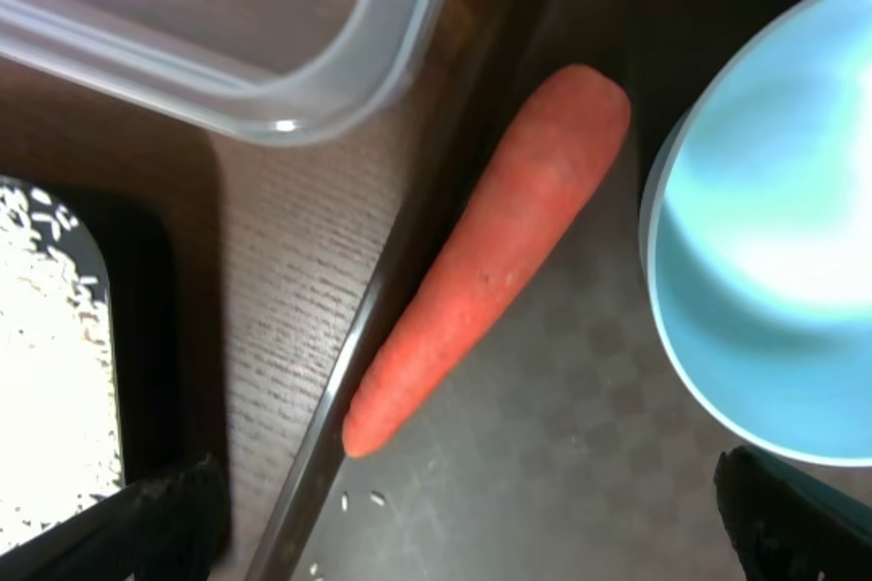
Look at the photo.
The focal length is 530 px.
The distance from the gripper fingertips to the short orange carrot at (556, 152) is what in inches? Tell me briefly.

Distance is 3.3 in.

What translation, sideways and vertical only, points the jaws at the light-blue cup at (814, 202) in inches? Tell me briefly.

Just 4.3 in to the right and 1.0 in up.

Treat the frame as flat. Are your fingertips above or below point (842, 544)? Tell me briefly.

In the frame, the fingertips are above point (842, 544).

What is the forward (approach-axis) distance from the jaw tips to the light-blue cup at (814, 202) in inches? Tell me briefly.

3.6 in in the pointing direction.

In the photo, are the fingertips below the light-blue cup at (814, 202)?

Yes.

